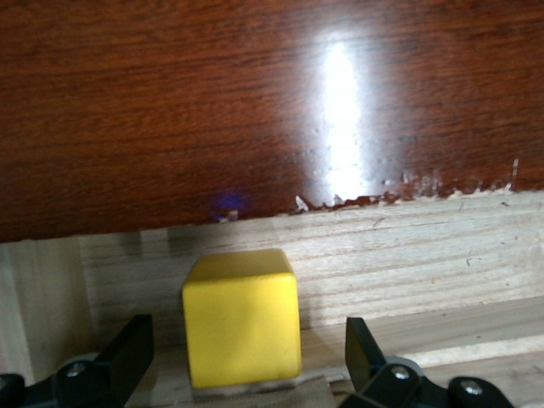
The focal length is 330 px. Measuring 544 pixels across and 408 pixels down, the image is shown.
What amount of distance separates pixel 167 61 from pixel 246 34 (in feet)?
0.080

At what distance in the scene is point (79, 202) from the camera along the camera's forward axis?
3.82 inches

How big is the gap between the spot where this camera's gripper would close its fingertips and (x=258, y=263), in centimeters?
3.1

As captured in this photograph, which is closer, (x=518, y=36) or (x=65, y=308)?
(x=518, y=36)

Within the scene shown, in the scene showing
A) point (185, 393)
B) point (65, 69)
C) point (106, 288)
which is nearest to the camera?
point (65, 69)

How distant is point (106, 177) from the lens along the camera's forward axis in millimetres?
97

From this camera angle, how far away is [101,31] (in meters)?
0.092

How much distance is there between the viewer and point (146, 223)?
10.0 centimetres

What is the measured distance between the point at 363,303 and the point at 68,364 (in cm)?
15.7

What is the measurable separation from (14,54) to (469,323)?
24.0cm

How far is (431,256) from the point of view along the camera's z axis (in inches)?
8.07

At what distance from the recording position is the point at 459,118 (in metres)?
0.103

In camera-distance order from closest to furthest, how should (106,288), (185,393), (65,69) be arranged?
1. (65,69)
2. (185,393)
3. (106,288)

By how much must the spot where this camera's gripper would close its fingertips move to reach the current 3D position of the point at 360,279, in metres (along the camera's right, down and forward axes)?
(0.064, -0.014, 0.039)

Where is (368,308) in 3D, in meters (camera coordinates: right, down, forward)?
(0.059, 0.065, 0.205)

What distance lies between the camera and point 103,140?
0.095 meters

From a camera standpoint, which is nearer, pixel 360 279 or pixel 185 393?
pixel 185 393

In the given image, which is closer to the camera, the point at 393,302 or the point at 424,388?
the point at 424,388

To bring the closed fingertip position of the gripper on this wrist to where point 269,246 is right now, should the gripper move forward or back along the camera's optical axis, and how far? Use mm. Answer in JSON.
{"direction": "forward", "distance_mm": 32}

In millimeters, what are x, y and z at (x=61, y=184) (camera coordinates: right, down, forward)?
(-63, -6, 96)

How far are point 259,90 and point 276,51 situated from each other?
0.012 m

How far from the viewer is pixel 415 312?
208 mm

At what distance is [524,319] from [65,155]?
24.4 centimetres

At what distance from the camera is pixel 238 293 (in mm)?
145

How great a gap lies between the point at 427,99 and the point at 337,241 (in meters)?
0.112

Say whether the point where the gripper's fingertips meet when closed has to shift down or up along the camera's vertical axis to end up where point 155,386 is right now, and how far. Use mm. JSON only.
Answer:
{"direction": "down", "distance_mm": 31}

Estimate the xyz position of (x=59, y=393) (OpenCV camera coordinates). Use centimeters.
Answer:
(-6.4, 5.6, 9.7)
